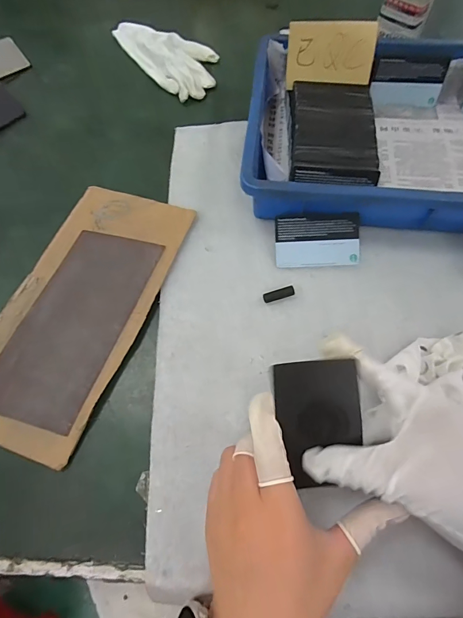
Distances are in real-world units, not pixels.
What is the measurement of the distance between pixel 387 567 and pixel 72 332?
1.058ft

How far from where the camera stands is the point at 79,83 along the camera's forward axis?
19.02 inches

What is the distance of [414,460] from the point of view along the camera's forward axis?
19.9 cm

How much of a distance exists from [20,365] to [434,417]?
33.3cm

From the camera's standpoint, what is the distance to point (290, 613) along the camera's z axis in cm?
18.3

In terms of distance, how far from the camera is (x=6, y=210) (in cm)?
40.2

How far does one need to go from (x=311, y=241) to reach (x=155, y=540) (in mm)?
296

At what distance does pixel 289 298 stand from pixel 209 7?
1.754 ft

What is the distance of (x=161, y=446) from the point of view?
29.0cm

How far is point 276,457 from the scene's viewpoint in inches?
8.06

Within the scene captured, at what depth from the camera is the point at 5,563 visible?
0.857 ft

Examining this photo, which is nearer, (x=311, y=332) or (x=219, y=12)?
(x=311, y=332)

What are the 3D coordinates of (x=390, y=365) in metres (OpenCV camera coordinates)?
(0.139, 0.049, 0.302)

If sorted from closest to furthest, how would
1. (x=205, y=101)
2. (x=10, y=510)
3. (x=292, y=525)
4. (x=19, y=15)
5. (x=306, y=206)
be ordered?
1. (x=292, y=525)
2. (x=10, y=510)
3. (x=306, y=206)
4. (x=205, y=101)
5. (x=19, y=15)

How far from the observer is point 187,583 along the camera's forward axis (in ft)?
0.823

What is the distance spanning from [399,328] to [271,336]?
0.405 feet

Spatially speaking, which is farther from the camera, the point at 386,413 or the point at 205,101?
the point at 205,101

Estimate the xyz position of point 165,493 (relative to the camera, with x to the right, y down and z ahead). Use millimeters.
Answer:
(-52, 147, 274)

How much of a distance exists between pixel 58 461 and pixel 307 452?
20.6 cm

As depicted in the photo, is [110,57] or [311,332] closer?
[311,332]

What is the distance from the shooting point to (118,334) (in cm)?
32.7

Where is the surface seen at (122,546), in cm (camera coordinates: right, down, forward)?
(-8.3, 18.2, 26.4)

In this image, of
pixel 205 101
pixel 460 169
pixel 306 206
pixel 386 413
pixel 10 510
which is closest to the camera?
pixel 386 413
